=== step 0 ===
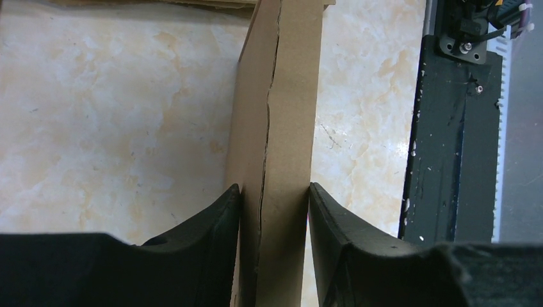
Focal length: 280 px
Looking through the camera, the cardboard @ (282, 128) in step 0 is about 12.9 cm away.
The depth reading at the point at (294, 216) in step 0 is 12.6 cm.
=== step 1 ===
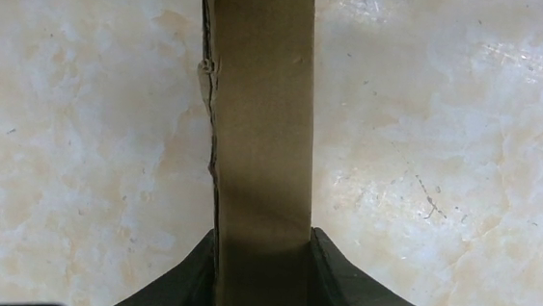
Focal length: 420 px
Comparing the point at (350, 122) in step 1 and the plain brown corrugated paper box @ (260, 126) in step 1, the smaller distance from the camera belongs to the plain brown corrugated paper box @ (260, 126) in step 1.
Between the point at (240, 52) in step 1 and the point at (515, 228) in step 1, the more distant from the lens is the point at (515, 228) in step 1.
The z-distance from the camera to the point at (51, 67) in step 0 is 23.5 cm.
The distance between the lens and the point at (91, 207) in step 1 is 26.7 cm.
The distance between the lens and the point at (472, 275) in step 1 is 25.5 cm.
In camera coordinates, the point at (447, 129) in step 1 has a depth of 24.9 cm.
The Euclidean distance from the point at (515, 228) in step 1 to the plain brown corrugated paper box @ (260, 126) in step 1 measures 20.7 cm.
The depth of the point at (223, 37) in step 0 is 27.6 cm.
